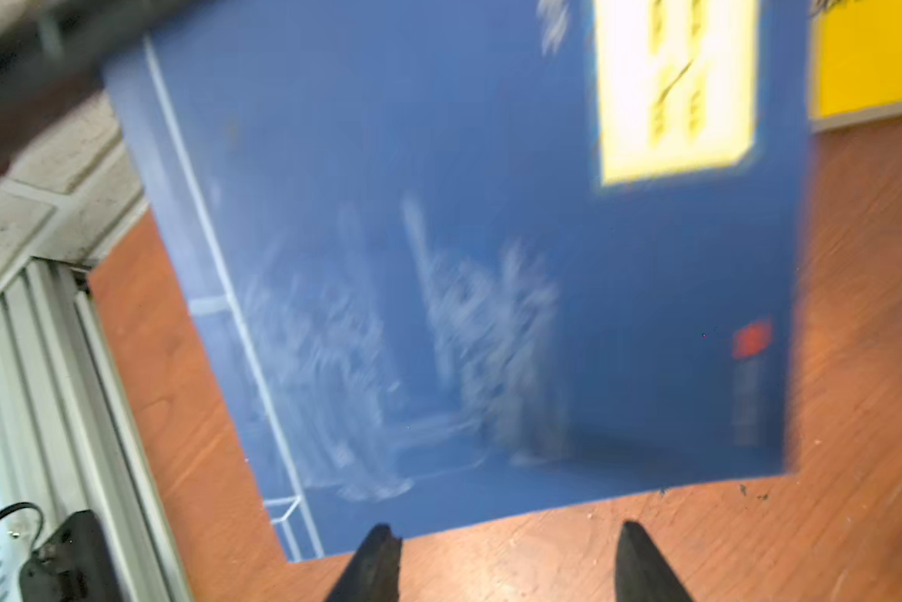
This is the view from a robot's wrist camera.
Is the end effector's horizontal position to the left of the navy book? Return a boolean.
false
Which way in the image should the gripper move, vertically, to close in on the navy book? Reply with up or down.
up
